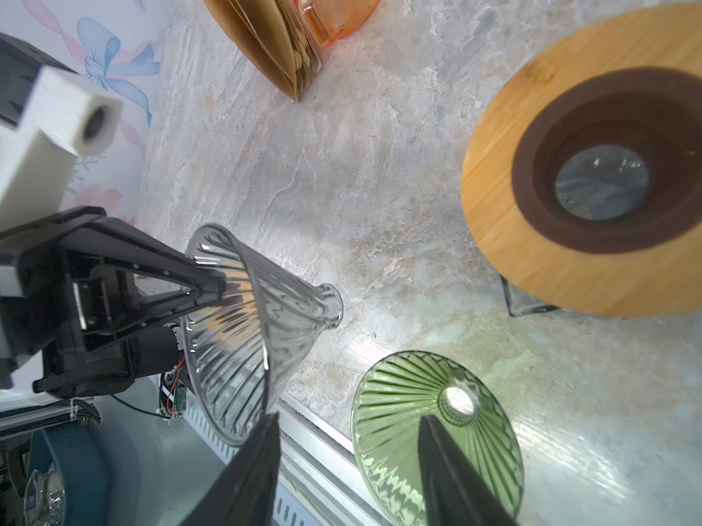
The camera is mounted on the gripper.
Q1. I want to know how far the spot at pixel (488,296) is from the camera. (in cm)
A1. About 22.1 cm

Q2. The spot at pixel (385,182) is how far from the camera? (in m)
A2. About 0.275 m

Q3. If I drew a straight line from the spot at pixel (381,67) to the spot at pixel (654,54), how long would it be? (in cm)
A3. About 22.8 cm

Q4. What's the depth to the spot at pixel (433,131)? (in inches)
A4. About 9.9 in

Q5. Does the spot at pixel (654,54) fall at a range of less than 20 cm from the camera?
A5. Yes

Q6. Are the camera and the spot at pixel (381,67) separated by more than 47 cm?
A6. No

